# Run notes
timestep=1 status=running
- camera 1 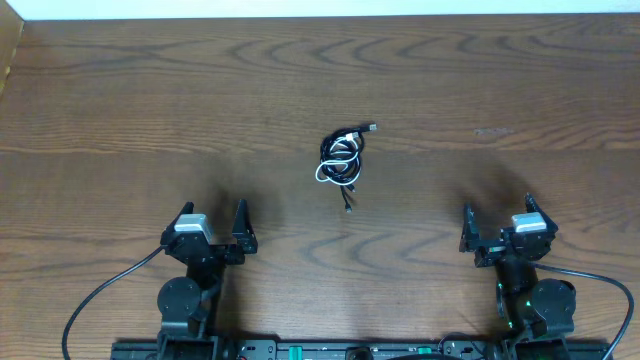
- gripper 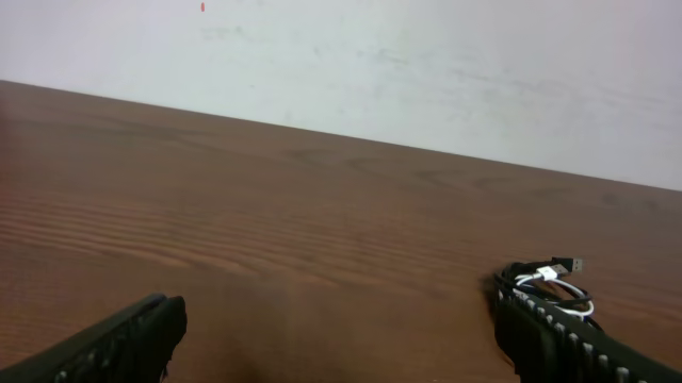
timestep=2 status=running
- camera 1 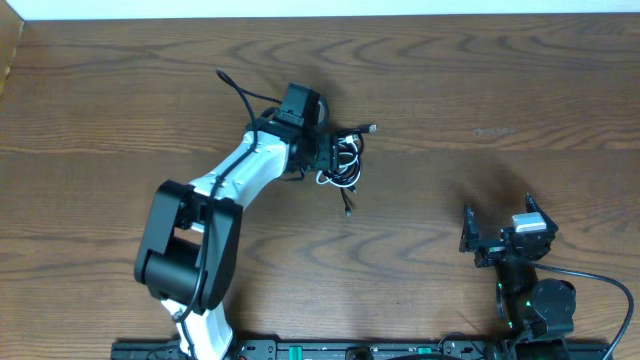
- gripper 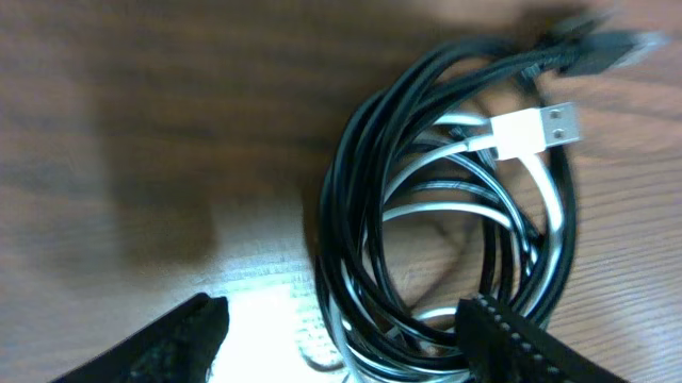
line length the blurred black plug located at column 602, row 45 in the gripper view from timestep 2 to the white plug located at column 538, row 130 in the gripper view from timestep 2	4 cm.
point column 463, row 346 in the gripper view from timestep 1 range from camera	29 cm.
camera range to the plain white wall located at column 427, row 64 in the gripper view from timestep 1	54 cm.
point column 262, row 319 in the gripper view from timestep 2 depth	12 cm.
